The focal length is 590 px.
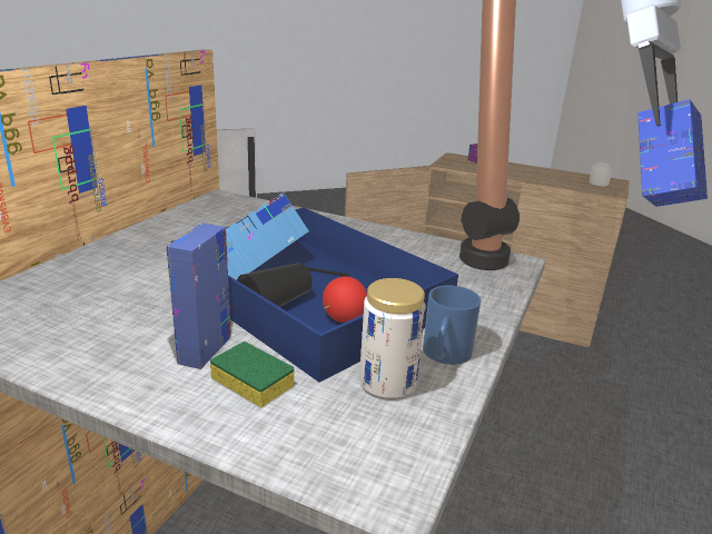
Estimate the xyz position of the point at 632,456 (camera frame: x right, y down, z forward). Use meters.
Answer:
(0.933, 0.640, 1.993)

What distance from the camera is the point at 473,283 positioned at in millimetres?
1114

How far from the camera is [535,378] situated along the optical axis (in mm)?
2372

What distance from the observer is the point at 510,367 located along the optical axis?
2.434 metres

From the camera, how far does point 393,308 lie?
725 millimetres

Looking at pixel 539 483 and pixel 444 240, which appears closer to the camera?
pixel 444 240

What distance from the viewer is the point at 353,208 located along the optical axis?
2506mm

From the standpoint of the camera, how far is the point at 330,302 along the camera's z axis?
920mm

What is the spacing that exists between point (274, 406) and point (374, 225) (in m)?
0.677

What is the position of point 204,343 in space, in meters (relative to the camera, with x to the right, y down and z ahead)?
(-0.211, 0.106, 0.819)

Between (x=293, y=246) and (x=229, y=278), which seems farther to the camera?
(x=293, y=246)

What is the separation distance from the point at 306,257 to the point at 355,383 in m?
0.413

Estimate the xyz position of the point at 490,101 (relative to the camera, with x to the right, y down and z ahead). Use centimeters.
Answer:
(24.5, -30.2, 108.0)

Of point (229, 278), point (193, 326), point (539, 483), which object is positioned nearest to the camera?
point (193, 326)

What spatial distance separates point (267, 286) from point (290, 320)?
0.121 meters

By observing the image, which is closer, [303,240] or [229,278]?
[229,278]

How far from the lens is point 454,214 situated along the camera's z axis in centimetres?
285.1

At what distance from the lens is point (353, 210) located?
2.510 meters

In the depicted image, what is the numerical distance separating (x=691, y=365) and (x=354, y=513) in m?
2.390

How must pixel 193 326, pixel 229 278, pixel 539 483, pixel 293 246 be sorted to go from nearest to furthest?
pixel 193 326 → pixel 229 278 → pixel 293 246 → pixel 539 483

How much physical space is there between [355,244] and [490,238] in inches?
10.47

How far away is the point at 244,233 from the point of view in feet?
3.335

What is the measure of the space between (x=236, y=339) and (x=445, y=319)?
0.318 m
